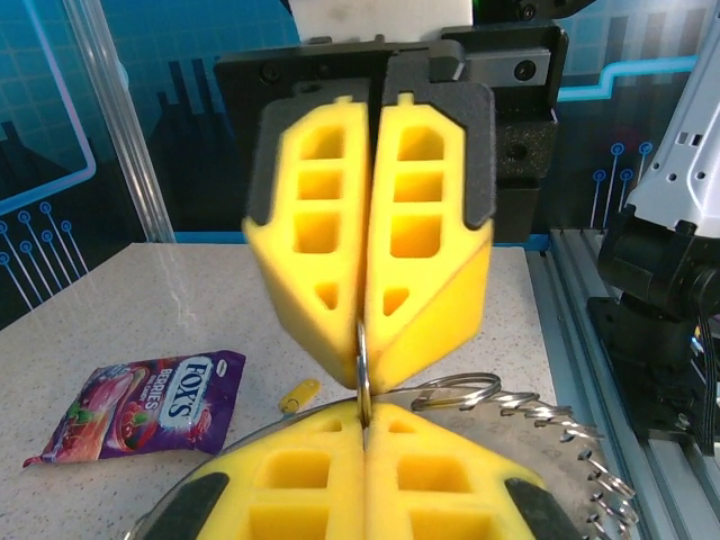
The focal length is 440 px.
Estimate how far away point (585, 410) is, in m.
0.387
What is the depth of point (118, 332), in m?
0.565
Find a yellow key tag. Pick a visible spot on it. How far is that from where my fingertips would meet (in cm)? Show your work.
Where the fingertips would meet: at (365, 430), depth ≈ 9.3 cm
Yellow key tag: at (299, 394), depth ≈ 43.2 cm
Ahead = object depth − fingertip depth = 43.2 − 9.3 = 33.9 cm
Right of the fingertips ≈ -6.1 cm
Down from the fingertips ≈ 8.9 cm
Distance = √(ahead² + right² + down²) = √(33.9² + (-6.1)² + 8.9²) = 35.6 cm
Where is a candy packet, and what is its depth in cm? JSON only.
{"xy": [134, 405], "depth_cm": 39.8}
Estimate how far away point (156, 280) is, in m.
0.682
